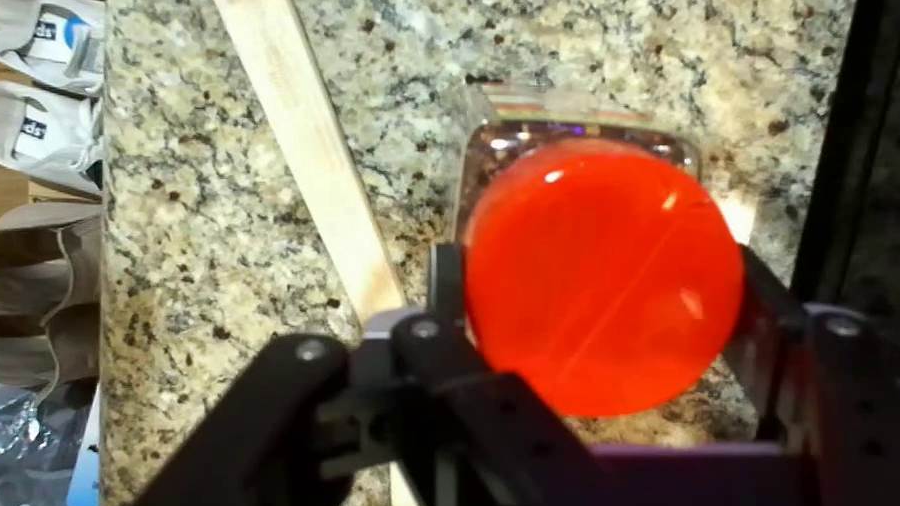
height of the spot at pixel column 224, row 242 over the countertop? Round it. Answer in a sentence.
Relative to the countertop, the height of the spot at pixel column 224, row 242 is 0.00 m.
